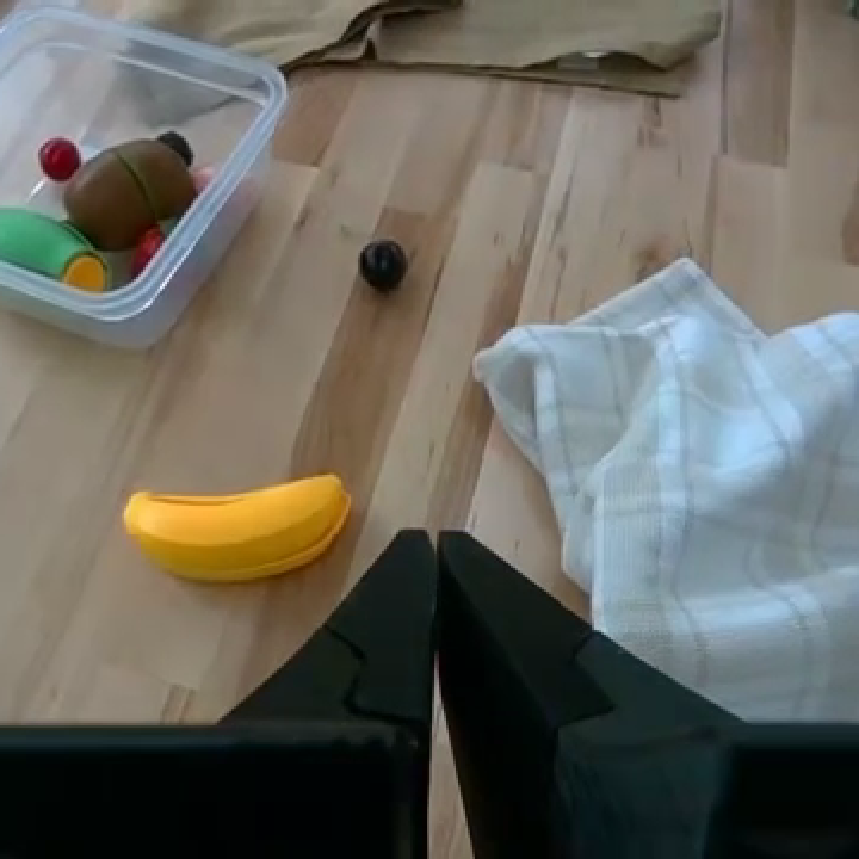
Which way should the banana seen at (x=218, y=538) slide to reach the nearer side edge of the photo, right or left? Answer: Left.
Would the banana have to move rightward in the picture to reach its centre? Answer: Yes.
